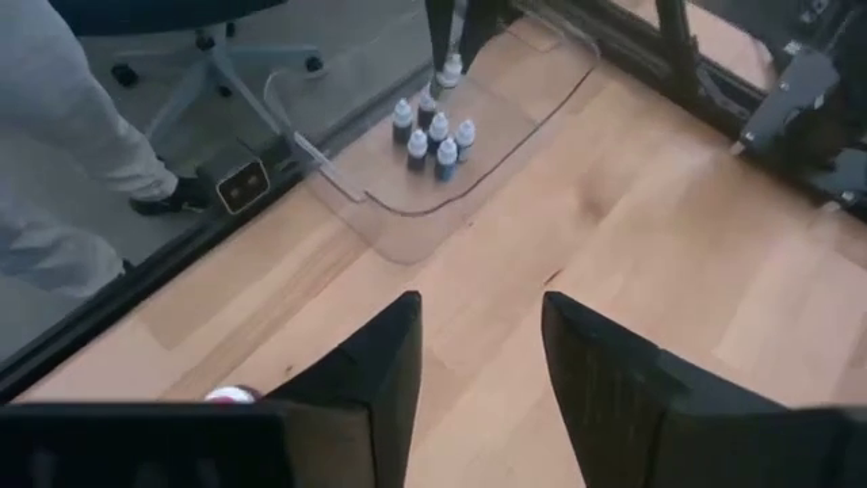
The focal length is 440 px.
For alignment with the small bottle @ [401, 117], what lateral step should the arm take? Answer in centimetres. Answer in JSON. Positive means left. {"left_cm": 4.0}
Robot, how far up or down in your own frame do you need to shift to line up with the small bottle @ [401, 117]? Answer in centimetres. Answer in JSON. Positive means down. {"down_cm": -2.0}
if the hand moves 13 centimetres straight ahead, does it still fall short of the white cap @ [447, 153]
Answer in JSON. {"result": true}
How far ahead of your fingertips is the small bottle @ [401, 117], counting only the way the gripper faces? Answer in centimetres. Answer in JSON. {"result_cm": 32.9}
